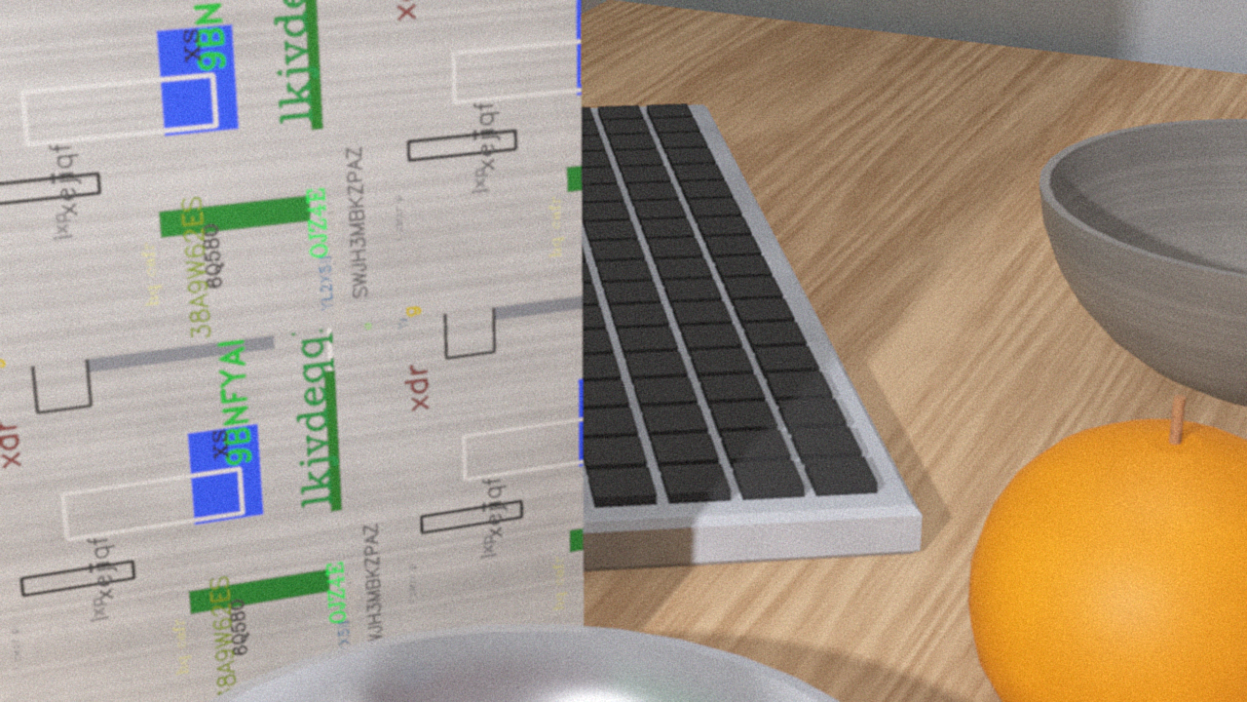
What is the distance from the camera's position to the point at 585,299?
714 millimetres

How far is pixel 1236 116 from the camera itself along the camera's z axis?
95.0 centimetres

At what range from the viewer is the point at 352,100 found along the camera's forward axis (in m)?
0.459

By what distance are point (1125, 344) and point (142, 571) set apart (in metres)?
0.318

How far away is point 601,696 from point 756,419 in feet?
0.558

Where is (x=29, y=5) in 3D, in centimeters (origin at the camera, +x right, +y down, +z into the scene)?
(-11.0, -6.4, 43.1)

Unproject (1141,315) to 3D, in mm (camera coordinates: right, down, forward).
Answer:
(145, -10, 653)

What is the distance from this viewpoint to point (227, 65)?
44.8cm

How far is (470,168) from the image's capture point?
472 millimetres

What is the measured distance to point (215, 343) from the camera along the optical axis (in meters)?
0.468

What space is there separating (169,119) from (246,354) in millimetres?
52

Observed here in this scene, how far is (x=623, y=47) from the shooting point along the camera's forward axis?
41.17 inches

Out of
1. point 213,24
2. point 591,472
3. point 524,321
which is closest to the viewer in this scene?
point 213,24

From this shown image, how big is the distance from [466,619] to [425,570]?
16 mm

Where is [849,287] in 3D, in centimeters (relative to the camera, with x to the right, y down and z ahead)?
(7.5, -2.1, 77.1)

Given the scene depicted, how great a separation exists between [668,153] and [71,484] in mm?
412

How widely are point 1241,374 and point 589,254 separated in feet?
0.713

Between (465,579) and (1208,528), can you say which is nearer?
(1208,528)

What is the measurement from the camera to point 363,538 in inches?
19.50

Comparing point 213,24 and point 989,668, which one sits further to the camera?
point 989,668

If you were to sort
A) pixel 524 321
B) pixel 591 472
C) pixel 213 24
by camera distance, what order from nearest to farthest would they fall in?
pixel 213 24 → pixel 524 321 → pixel 591 472

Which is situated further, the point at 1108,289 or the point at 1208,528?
the point at 1108,289

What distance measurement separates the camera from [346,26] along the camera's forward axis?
0.453 m
